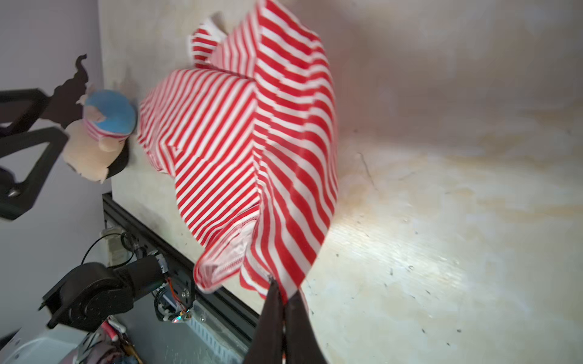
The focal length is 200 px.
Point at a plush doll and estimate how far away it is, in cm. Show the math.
Pixel: (98, 133)
Edge pixels: (76, 171), (117, 92)
Apparent span = √((117 - 76)² + (171 - 92)²) = 89 px
True span ≈ 15.9 cm
Distance from the camera = focal length · true span / apparent span = 200 · 15.9 / 89 = 35.7 cm
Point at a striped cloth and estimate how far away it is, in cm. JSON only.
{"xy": [237, 124], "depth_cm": 22.1}
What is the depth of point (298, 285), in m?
0.085
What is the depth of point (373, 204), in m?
0.192
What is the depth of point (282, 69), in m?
0.161
